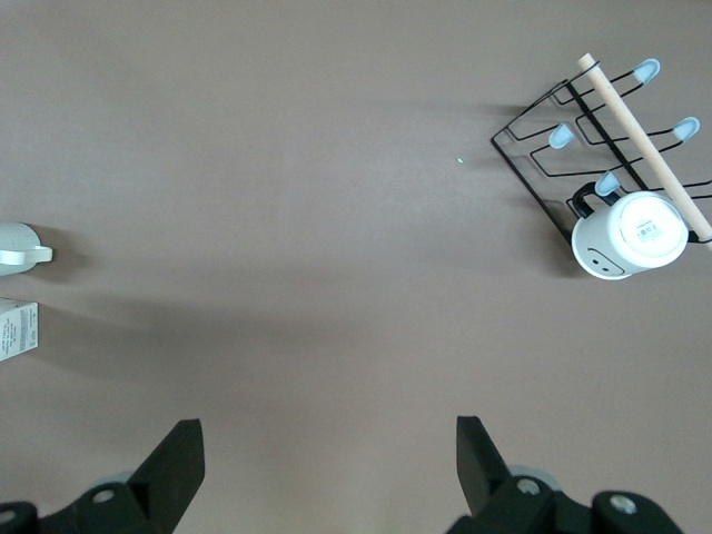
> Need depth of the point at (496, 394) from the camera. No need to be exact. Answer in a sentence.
The point at (496, 394) has a depth from the camera of 0.66 meters.
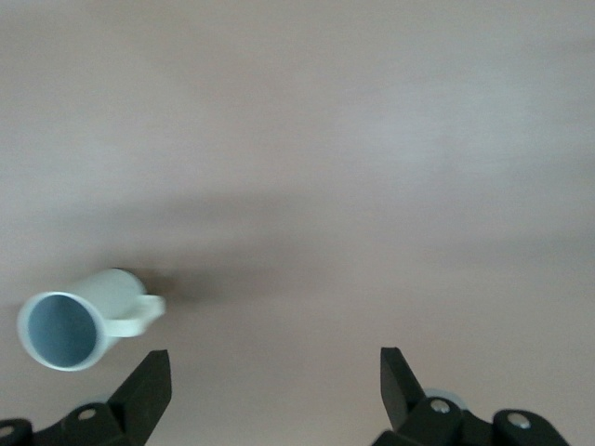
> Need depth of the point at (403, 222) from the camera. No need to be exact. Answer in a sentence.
The point at (403, 222) has a depth from the camera of 0.41 meters.
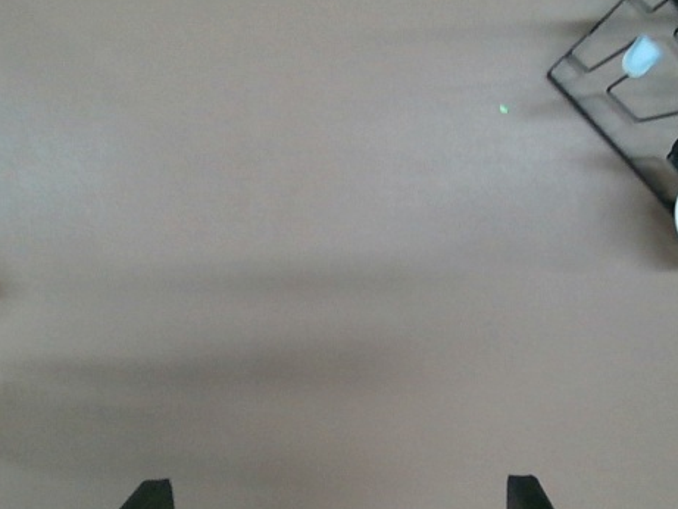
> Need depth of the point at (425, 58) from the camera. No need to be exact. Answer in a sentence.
The point at (425, 58) has a depth from the camera of 0.55 meters.
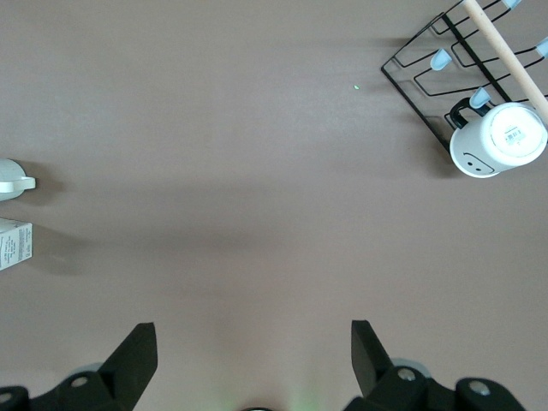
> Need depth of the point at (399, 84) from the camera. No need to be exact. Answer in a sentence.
The point at (399, 84) has a depth from the camera of 0.57 meters.
